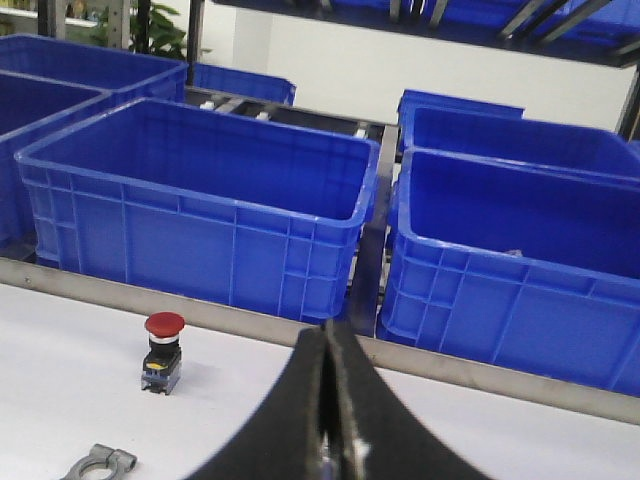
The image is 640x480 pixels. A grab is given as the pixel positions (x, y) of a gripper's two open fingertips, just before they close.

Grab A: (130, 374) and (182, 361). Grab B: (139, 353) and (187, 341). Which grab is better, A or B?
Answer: B

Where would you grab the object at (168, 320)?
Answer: [[132, 348], [193, 347]]

